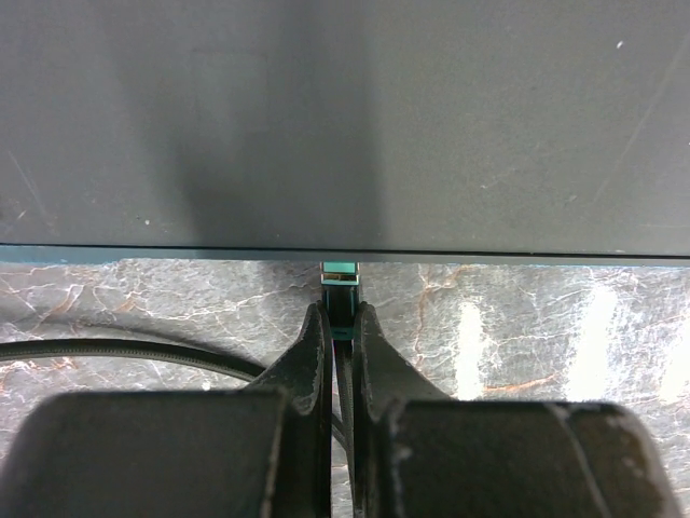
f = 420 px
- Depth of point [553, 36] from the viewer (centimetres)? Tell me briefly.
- The camera sees point [553, 36] at a depth of 7.3 cm.
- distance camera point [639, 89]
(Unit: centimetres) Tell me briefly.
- Point [639, 89] appears at a camera distance of 7.9 cm.
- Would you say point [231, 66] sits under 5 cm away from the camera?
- no
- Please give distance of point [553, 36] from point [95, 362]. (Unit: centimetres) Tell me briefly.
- A straight line from point [553, 36] to point [95, 362] would be 18.3 cm long.
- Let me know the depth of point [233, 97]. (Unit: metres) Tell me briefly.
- The distance between the lens and point [233, 97] is 0.075 m.
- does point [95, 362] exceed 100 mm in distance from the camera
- yes
